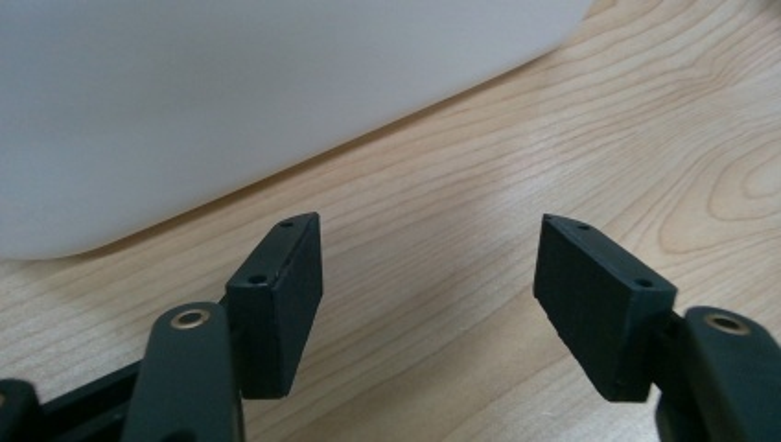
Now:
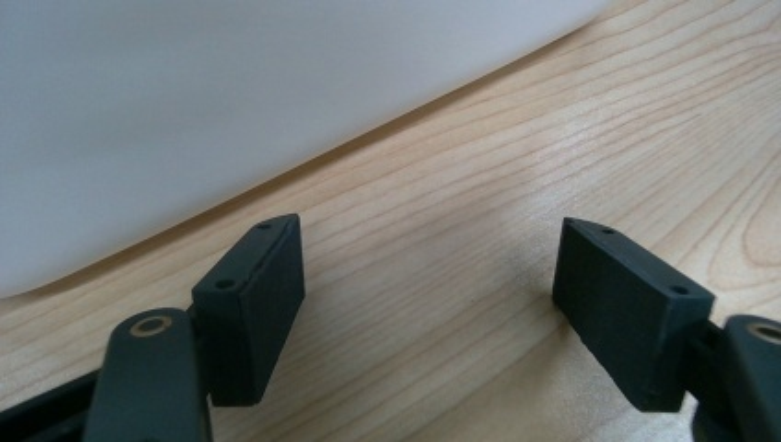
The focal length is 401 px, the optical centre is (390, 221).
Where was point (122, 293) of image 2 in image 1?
[157, 259]
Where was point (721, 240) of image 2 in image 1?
[643, 232]
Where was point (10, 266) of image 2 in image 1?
[71, 230]
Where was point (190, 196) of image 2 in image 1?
[220, 179]
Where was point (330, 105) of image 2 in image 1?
[340, 110]
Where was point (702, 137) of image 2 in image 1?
[636, 151]
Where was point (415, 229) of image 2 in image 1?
[404, 215]
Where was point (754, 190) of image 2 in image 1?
[670, 195]
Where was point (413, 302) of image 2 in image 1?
[402, 273]
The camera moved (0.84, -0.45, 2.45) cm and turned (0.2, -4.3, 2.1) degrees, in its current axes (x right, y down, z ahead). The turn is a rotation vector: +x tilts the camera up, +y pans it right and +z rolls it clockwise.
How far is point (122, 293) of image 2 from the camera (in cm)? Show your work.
In image 1: (157, 259)
Lens distortion: small
Corrected for the turn = (157, 259) rotated by (-0.2, 4.3, -2.1) degrees = (197, 267)
Shift in x = 197 - 122 = 75 px
Pixels from centre = 197 - 390 = -193 px
Depth = (focal length * move right - pixels from centre * move ahead) / shift = (401 * 0.84 - (-193) * 2.45) / 75 = (336.84 - (-472.85)) / 75 = 809.69 / 75 = 10.8 cm
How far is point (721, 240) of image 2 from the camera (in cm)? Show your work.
In image 1: (643, 232)
Lens distortion: small
Corrected for the turn = (643, 232) rotated by (-0.2, 4.3, -2.1) degrees = (688, 224)
Shift in x = 688 - 721 = -33 px
Pixels from centre = 688 - 390 = 298 px
Depth = (focal length * move right - pixels from centre * move ahead) / shift = (401 * 0.84 - 298 * 2.45) / (-33) = (336.84 - 730.1) / (-33) = -393.26 / (-33) = 11.9 cm
